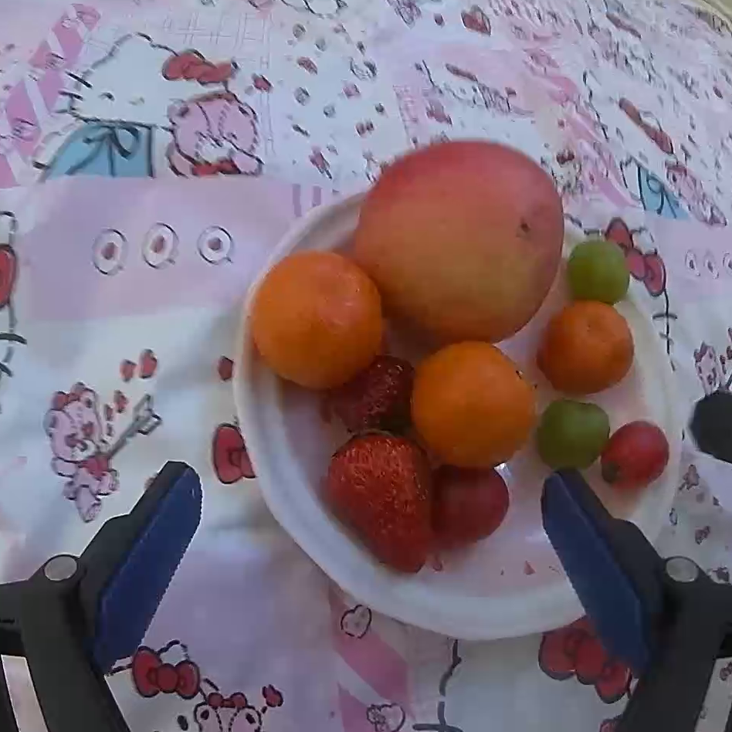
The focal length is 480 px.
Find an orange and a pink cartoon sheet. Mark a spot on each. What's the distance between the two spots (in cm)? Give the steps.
Orange: at (472, 405), depth ~ 14.1 cm
Pink cartoon sheet: at (34, 228), depth ~ 15.1 cm
Offset in the image plane ~ 17.6 cm
Depth offset = 15.1 - 14.1 = 1.0 cm
Distance = sqrt(offset in the image plane**2 + depth offset**2) = sqrt(17.6**2 + 1.0**2) = 17.6 cm
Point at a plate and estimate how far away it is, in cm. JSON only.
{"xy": [506, 587], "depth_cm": 15.4}
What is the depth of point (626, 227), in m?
0.238
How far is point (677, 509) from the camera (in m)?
0.191
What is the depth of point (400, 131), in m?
0.231
